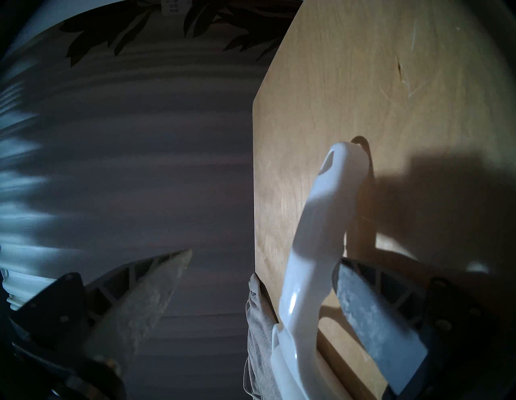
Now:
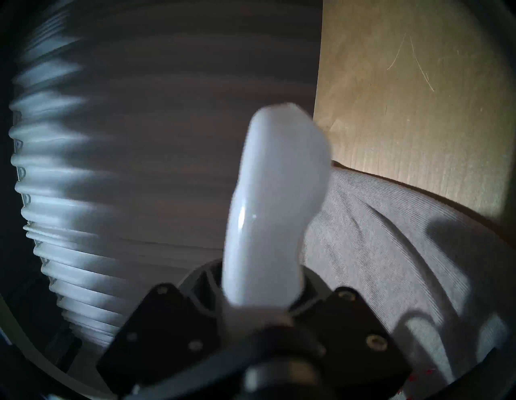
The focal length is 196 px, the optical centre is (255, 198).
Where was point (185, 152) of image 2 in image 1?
[149, 228]
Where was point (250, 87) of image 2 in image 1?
[206, 162]
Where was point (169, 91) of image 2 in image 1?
[127, 172]
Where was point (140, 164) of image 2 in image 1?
[106, 243]
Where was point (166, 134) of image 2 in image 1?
[128, 213]
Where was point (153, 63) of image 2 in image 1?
[109, 145]
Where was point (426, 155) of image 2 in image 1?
hidden
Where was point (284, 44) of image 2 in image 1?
[233, 119]
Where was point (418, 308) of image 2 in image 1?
out of view
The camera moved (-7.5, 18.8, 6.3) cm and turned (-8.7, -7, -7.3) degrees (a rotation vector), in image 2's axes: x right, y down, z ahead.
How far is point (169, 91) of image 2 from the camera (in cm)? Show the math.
Match in image 1: (127, 172)
Lens distortion: too large to triangulate
Depth ≈ 95.7 cm
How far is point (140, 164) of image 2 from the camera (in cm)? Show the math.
Match in image 1: (106, 243)
Lens distortion: too large to triangulate
Depth ≈ 109.3 cm
